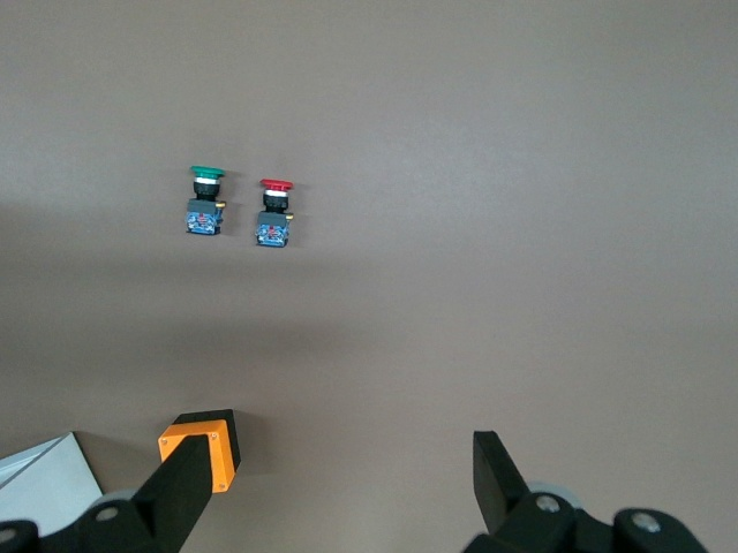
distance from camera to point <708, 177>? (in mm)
Depth: 555 mm.
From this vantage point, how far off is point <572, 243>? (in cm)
Close to 56.4 cm.
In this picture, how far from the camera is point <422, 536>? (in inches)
About 24.5 in.
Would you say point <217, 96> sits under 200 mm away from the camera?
No
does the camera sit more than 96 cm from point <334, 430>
No
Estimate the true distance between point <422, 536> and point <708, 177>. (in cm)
That's roughly 60.6 cm.
